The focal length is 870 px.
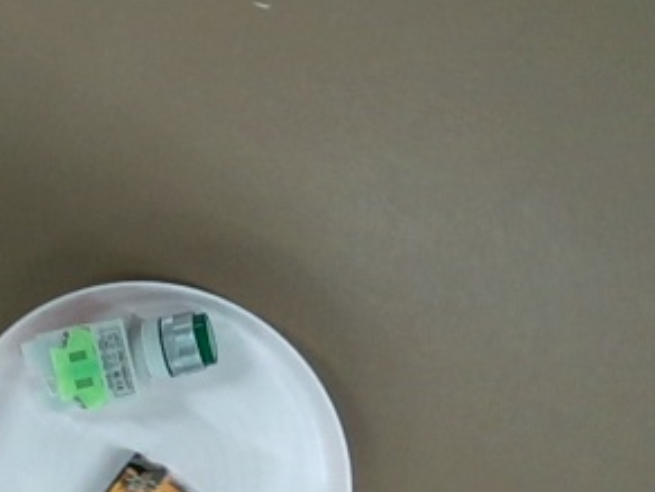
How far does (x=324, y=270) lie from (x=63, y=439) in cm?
14.3

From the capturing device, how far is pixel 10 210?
387 mm

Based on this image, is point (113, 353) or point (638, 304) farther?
point (638, 304)

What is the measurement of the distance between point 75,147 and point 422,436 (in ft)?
0.67

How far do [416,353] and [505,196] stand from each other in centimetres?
8.0

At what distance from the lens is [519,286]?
0.40 meters

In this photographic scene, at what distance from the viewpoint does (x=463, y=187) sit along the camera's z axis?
1.299ft

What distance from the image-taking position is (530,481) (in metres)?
0.40

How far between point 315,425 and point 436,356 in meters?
0.06

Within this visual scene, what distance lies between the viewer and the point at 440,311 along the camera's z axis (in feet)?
1.30

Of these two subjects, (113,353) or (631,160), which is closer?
(113,353)

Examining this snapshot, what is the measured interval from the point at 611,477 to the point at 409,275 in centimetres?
12.9

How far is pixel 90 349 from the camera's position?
1.183 ft

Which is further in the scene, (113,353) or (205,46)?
(205,46)

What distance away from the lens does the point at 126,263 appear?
39.0cm

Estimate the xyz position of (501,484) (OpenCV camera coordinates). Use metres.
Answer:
(0.078, 0.108, 0.399)

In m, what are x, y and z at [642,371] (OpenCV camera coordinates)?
(0.139, 0.056, 0.401)

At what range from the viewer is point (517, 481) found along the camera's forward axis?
15.74 inches

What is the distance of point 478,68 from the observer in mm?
395

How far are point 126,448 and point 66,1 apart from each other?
20.5cm

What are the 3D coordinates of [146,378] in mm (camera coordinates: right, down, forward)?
(-78, 57, 368)
